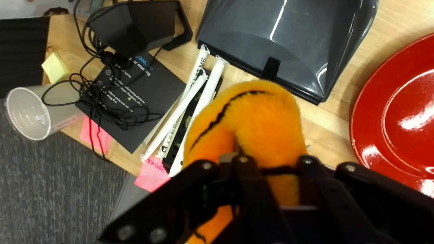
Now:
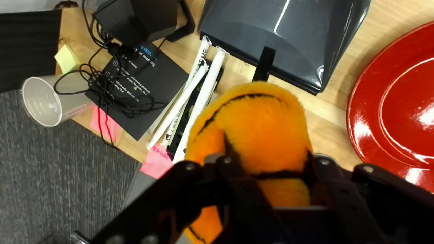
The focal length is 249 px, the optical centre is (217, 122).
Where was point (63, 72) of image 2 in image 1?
[51, 81]
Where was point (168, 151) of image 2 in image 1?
[164, 163]
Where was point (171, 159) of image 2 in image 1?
[166, 171]
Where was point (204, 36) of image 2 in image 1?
[203, 45]
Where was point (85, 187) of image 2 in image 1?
[71, 198]
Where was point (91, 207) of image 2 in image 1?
[78, 219]
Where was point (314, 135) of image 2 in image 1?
[316, 146]
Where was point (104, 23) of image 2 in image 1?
[100, 32]
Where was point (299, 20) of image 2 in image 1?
[301, 29]
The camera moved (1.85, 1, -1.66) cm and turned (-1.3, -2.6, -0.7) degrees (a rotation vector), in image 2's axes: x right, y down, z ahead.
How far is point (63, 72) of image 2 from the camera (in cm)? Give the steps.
In image 1: (51, 81)
Lens distortion: small
With the camera's turn undone = (51, 81) rotated by (1.3, 2.6, 0.7) degrees = (67, 75)
Parallax in x = 67 − 63 = 4 px, too small to triangulate
Depth ≈ 57.5 cm
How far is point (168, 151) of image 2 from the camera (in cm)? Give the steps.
In image 1: (164, 163)
Lens distortion: small
With the camera's turn undone = (164, 163) rotated by (1.3, 2.6, 0.7) degrees = (175, 156)
Parallax in x = 175 − 168 = 7 px, too small to triangulate
Depth ≈ 55.5 cm
